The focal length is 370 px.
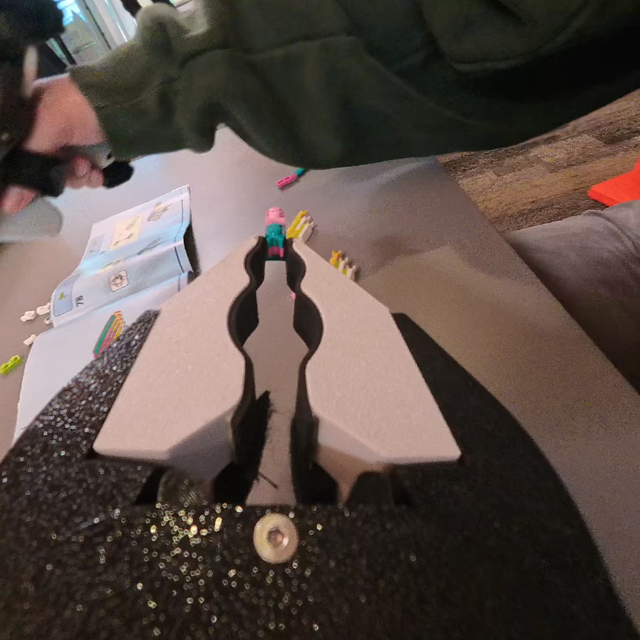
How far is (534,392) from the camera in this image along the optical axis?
6.87 inches

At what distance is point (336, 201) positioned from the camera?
311 millimetres

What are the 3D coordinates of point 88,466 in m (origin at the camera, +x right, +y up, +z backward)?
(-0.039, -0.024, -0.060)

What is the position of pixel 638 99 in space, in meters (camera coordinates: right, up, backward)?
(1.202, 0.868, -1.527)

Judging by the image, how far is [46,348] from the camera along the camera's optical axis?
0.838 feet

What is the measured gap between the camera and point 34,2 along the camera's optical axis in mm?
179

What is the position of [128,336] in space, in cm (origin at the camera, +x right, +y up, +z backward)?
(-4.6, -0.3, -8.3)

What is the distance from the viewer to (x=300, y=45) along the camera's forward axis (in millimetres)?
215

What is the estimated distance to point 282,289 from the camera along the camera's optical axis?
255 mm

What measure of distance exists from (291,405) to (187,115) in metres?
0.20

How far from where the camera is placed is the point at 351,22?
0.711ft

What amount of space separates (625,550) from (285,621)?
0.14 metres

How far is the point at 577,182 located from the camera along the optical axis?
130.3 centimetres

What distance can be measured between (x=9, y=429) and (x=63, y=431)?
235mm

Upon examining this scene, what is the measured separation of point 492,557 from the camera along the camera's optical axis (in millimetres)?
56

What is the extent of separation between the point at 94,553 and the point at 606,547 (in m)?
0.15
